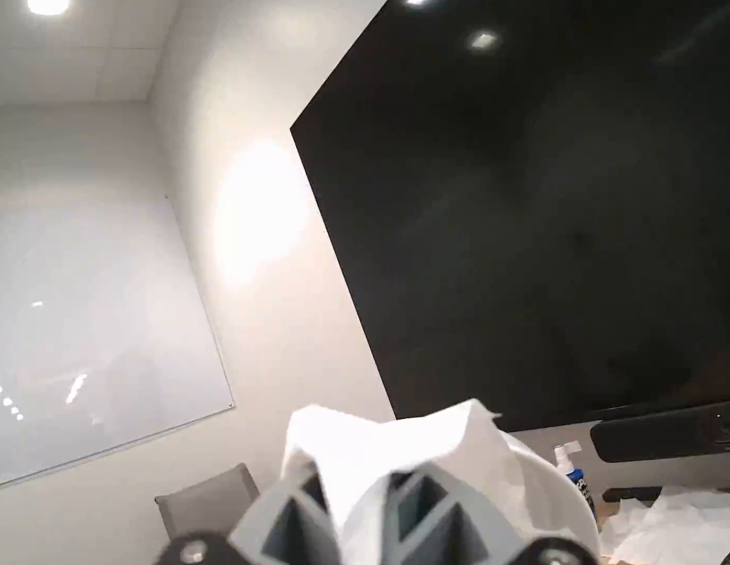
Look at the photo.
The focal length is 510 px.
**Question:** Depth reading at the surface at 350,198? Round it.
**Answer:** 1.3 meters

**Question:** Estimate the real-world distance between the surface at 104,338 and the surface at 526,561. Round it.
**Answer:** 2.6 meters

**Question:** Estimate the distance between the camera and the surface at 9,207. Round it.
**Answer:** 2.3 meters

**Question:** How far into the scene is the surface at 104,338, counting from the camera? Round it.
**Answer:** 2.3 meters

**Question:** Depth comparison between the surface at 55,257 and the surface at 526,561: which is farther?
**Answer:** the surface at 55,257

